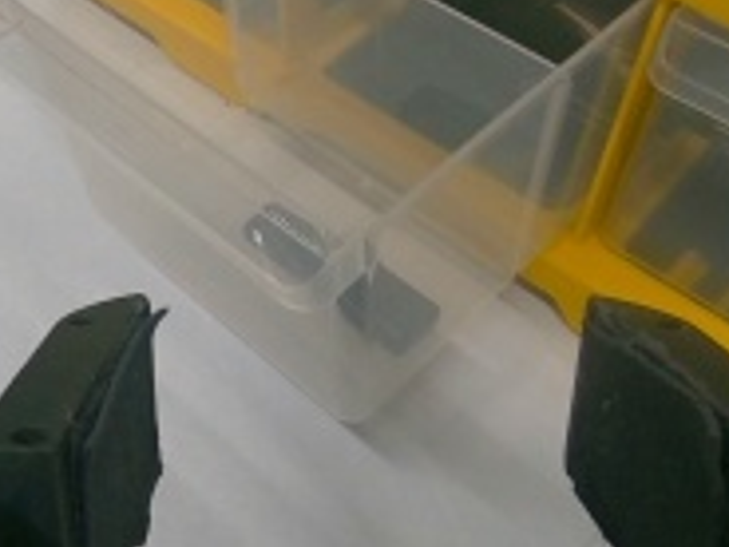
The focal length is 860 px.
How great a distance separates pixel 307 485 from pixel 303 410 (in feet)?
0.08

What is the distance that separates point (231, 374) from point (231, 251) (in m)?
0.10

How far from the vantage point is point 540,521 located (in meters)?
0.23

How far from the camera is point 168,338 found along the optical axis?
266 mm

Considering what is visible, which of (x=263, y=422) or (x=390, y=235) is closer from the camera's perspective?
(x=390, y=235)

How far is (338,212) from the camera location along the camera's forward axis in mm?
299

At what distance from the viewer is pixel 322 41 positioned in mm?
249

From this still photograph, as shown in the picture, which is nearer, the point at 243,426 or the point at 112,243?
the point at 243,426

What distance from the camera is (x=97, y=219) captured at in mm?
296

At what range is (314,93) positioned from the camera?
0.27 m

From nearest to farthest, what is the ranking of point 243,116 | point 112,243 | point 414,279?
point 414,279
point 112,243
point 243,116

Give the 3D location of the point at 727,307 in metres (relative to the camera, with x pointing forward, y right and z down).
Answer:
(0.245, 0.099, 0.010)

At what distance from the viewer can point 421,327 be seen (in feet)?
0.71

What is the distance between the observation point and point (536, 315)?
0.28 m

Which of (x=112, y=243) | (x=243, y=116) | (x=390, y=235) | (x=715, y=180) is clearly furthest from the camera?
(x=243, y=116)

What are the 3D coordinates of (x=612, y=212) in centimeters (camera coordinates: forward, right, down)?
(25.2, 6.9, -1.7)

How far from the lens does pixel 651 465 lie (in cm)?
8.9

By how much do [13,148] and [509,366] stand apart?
19.7cm

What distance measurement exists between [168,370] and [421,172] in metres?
0.10

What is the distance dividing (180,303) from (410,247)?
11.9 cm

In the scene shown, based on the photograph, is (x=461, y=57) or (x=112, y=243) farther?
(x=112, y=243)

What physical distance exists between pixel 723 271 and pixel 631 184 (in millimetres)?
33

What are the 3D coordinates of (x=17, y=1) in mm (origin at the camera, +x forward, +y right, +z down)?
(203, -83, -64)
